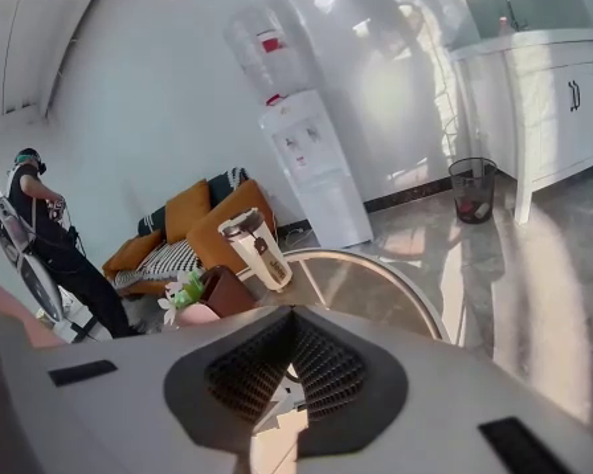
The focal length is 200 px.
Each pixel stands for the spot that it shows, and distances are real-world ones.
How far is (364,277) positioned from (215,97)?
133.8cm

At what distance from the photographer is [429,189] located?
113.0 centimetres

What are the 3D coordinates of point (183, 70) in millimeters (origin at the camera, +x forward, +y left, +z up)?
(950, 766, 1085)

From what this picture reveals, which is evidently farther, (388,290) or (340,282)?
(340,282)

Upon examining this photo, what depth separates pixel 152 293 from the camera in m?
1.349

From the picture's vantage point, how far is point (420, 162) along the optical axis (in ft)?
3.431

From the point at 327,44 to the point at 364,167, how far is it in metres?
0.743

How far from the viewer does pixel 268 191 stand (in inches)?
54.88

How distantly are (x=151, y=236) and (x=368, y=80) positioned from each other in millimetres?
2195

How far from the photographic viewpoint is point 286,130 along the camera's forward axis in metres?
0.812

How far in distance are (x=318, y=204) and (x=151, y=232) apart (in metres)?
1.868

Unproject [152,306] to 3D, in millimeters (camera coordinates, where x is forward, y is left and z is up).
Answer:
(1634, 1351, -691)

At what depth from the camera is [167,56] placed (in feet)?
2.920

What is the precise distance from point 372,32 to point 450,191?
3.453ft

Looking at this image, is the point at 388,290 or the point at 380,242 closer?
the point at 388,290

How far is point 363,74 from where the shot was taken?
2.706 feet

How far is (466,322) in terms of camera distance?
55.7 cm

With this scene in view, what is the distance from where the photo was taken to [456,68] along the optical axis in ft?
2.117

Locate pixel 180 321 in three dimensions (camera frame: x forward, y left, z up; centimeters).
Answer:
(35.1, 22.4, -16.9)

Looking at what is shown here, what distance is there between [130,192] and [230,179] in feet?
4.539

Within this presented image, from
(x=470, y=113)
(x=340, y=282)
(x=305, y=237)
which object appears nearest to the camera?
(x=340, y=282)

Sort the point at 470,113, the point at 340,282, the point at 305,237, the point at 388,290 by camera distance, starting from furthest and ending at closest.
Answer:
1. the point at 305,237
2. the point at 470,113
3. the point at 340,282
4. the point at 388,290

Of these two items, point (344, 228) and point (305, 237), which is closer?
point (344, 228)
